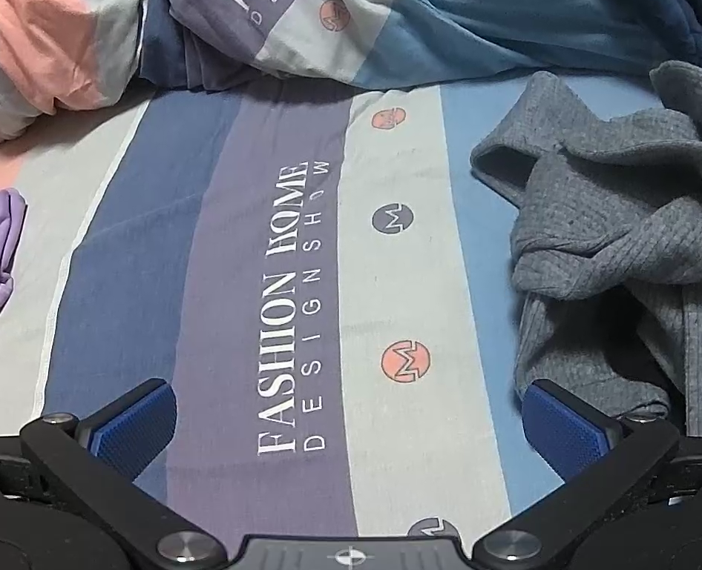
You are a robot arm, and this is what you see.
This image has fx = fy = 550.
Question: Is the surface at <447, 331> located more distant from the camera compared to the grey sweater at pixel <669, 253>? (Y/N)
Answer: Y

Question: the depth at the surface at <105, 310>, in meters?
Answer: about 0.503 m

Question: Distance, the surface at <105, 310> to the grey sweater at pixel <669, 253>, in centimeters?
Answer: about 48.6 cm

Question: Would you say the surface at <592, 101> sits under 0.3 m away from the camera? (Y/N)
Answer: N

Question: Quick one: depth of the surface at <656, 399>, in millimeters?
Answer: about 364 mm

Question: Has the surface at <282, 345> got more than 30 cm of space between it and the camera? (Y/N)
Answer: Y

